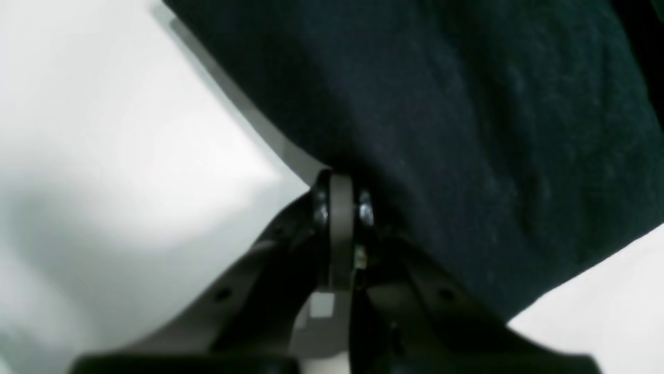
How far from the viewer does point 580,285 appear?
0.543 ft

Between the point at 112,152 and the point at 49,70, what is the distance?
3.8cm

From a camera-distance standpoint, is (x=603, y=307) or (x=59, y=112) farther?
(x=603, y=307)

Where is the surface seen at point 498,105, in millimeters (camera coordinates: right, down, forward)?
(77, -40, 133)

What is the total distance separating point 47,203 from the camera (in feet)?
0.380

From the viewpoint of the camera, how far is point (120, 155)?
0.117 meters

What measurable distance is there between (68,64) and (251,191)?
3.42 inches

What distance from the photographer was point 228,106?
12.3cm

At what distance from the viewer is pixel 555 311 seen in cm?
16.5

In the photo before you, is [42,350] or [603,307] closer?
[42,350]

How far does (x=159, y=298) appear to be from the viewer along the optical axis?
0.124m

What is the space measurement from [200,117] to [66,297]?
0.322ft

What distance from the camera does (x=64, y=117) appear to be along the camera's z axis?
0.365 feet

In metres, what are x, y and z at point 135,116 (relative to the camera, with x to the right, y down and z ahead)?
(-0.084, -0.030, 0.116)

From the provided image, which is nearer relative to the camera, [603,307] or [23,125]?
[23,125]

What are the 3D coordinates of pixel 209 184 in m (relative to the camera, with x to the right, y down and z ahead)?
(-0.056, -0.002, 0.123)

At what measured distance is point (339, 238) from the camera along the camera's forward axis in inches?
3.76

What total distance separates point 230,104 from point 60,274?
0.104 m

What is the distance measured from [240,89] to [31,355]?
5.71 inches

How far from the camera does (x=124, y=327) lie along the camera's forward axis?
4.90 inches
